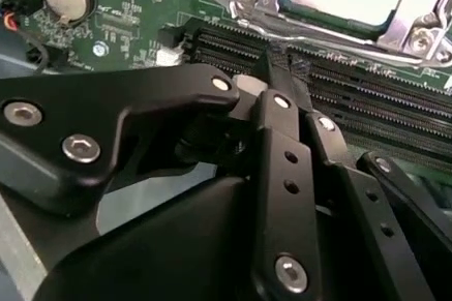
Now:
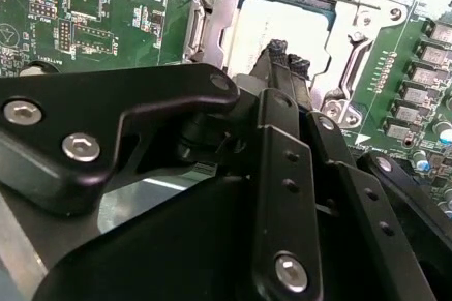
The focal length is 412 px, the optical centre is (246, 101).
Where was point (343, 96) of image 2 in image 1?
[438, 24]
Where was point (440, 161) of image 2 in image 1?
out of view
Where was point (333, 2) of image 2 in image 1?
out of view
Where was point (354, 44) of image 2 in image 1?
out of view
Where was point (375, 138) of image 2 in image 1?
out of view
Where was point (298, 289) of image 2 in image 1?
on the gripper
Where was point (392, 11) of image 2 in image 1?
out of view
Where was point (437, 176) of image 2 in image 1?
out of view
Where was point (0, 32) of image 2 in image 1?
out of view
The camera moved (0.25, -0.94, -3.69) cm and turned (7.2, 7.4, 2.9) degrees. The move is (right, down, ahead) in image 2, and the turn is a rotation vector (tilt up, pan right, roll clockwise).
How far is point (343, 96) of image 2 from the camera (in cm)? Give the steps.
Match in image 1: (438, 24)
Lens distortion: small
Corrected for the turn = (438, 24) rotated by (-7.2, -7.4, -2.9) degrees = (372, 71)
Shift in x = 372 - 343 = 29 px
Pixels from centre = 372 - 246 = 126 px
Depth = (focal length * move right - pixels from centre * move ahead) / shift = (412 * 0.25 - 126 * (-3.69)) / 29 = (103 - (-464.94)) / 29 = 567.94 / 29 = 19.6 cm
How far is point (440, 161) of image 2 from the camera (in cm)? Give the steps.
Match in image 1: out of view, so can't triangulate
Depth by eye: about 21.1 cm
